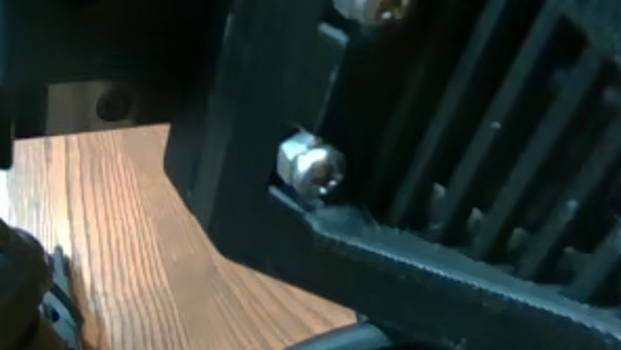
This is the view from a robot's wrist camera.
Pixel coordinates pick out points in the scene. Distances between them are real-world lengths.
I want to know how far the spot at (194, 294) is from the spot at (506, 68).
507 mm
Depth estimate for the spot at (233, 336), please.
508 mm
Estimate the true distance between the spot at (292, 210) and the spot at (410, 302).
16 mm
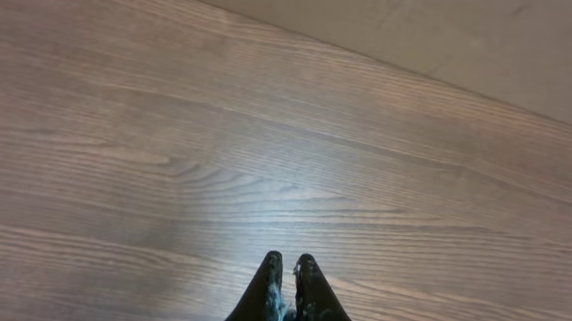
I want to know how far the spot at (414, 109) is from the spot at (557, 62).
224 mm
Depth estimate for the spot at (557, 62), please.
480 mm
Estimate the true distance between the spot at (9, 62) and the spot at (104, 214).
239 mm
